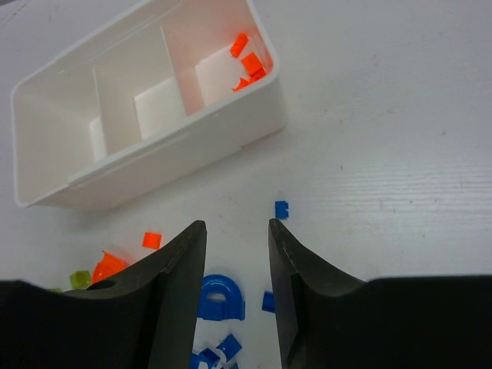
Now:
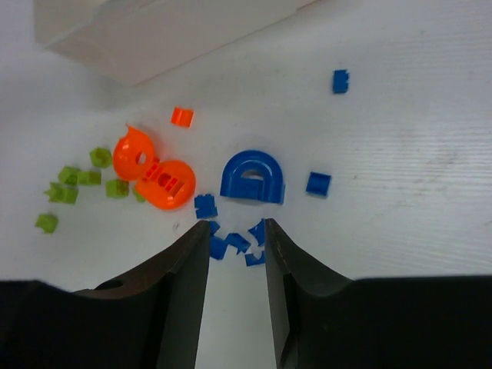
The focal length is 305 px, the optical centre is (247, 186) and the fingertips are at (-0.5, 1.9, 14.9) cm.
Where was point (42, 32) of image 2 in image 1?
[25, 193]
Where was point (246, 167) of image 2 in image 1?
[210, 290]
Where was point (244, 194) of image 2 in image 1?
[210, 313]
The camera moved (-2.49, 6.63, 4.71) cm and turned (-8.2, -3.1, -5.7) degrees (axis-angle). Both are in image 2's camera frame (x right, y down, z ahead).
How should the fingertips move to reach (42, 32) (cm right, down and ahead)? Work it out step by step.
Same point in image 1: (25, 193)
Lens distortion: small
With the camera's turn undone = (25, 193) rotated by (8.2, 3.1, 5.7) degrees = (49, 129)
Shift in y = 129 - 32 = 97 px
Pixels from centre = 129 - 186 = -57 px
Depth = (focal length * move down - pixels from centre * move ahead) / shift = (305 * 6.63 - (-57) * 4.71) / 97 = (2022.15 - (-268.47)) / 97 = 2290.62 / 97 = 23.6 cm
Right of the camera ~ -16.1 cm
Down from the camera ~ -12.1 cm
Offset = (right, down, depth) - fingertips = (-16.1, -12.1, 23.6) - (-0.5, 1.9, 14.9) = (-15.6, -14.0, 8.7) cm
Between the fingers? no
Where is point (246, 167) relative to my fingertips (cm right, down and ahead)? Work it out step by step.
Same point in image 1: (210, 290)
Lens distortion: small
With the camera's turn undone = (210, 290) rotated by (8.2, 3.1, 5.7) degrees = (220, 240)
Shift in y = 240 - 167 = 73 px
Pixels from centre = 240 - 186 = 54 px
Depth = (focal length * move down - pixels from centre * move ahead) / shift = (305 * 6.63 - 54 * 4.71) / 73 = (2022.15 - 254.34) / 73 = 1767.81 / 73 = 24.2 cm
Right of the camera = (x - centre x) * depth / focal length = (246 - 247) * 24.2 / 305 = -0.1 cm
Down from the camera = (y - centre y) * depth / focal length = (167 - 186) * 24.2 / 305 = -1.5 cm
Offset = (right, down, depth) - fingertips = (-0.1, -1.5, 24.2) - (-0.5, 1.9, 14.9) = (0.4, -3.4, 9.3) cm
Between the fingers? no
